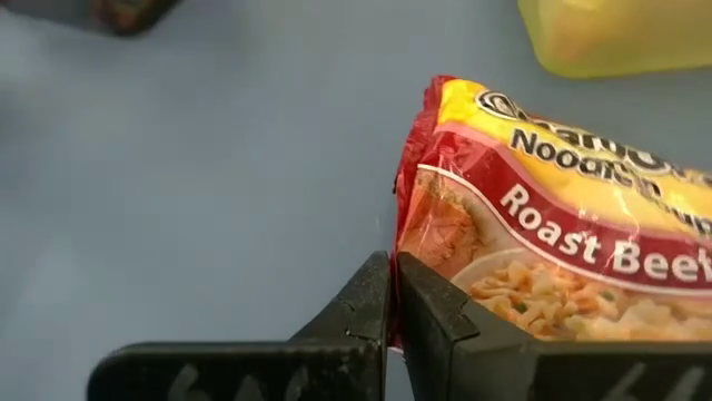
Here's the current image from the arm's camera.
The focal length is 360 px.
Depth of the spot at 476,186 from the viewer?
a) 0.031 m b) 0.060 m c) 0.016 m d) 0.119 m
Answer:
d
How much is the distance from the spot at 528,149 to the spot at 484,257?
a) 0.041 m b) 0.061 m c) 0.027 m d) 0.018 m
Answer:
a
Tell me: the spot at 477,153 or the spot at 159,60, which is nearer the camera?
a) the spot at 477,153 b) the spot at 159,60
Answer:
a
Out of the spot at 484,257 and the spot at 220,106, which is closer in?
a) the spot at 220,106 b) the spot at 484,257
Answer:
b
